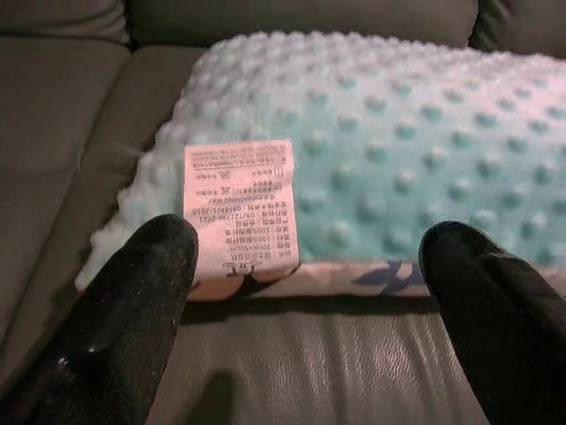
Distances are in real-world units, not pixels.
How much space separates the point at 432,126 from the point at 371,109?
0.03 m

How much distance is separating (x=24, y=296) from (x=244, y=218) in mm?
146

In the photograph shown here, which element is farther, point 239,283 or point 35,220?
point 35,220

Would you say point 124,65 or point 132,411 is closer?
point 132,411

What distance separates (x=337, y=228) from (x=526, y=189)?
9.9cm

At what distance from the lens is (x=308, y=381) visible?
0.20 m

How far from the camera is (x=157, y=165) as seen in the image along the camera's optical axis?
0.614 ft

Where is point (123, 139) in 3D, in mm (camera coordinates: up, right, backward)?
(69, -153, -336)

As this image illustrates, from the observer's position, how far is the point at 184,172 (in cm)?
17.7

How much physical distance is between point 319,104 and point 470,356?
14.7cm

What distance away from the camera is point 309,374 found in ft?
0.65

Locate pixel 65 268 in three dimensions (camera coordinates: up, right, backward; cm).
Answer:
(-3.4, -13.9, -22.4)

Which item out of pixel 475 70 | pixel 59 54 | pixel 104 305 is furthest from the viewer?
pixel 59 54

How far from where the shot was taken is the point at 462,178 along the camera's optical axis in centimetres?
18.2

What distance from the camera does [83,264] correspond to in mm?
227

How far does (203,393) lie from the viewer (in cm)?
18.7

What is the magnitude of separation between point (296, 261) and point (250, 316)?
0.07 meters

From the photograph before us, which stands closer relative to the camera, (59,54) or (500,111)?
(500,111)

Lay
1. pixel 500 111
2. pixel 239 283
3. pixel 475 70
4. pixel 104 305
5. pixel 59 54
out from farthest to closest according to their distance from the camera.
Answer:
pixel 59 54 > pixel 475 70 > pixel 500 111 > pixel 239 283 > pixel 104 305

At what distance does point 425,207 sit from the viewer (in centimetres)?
17.8

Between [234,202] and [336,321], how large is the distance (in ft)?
0.34

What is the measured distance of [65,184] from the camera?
281 millimetres

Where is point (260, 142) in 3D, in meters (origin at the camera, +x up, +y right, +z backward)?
(0.035, -0.014, -0.179)
